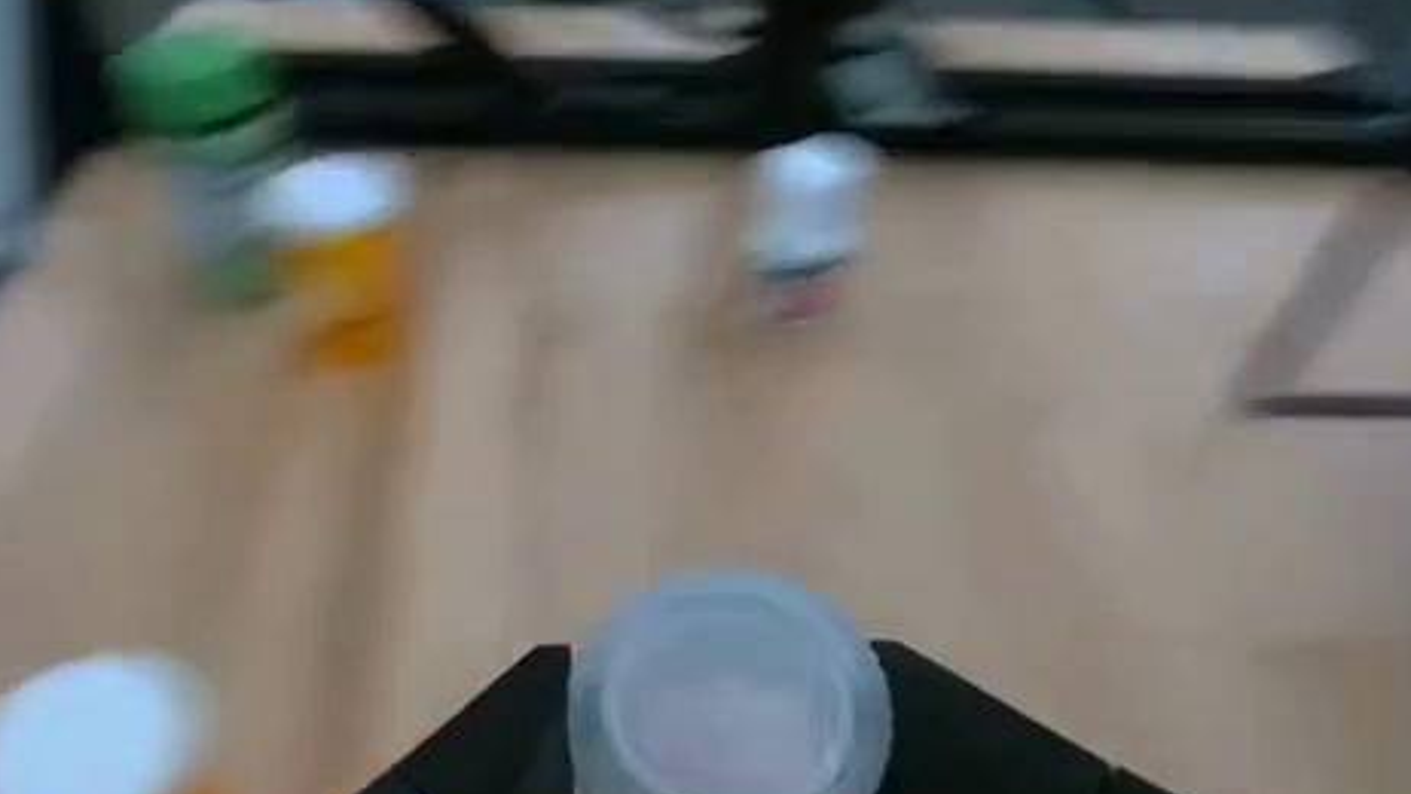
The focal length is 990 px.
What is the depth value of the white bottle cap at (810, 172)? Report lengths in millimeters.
367 mm
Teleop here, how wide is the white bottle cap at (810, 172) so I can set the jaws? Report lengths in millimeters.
43 mm
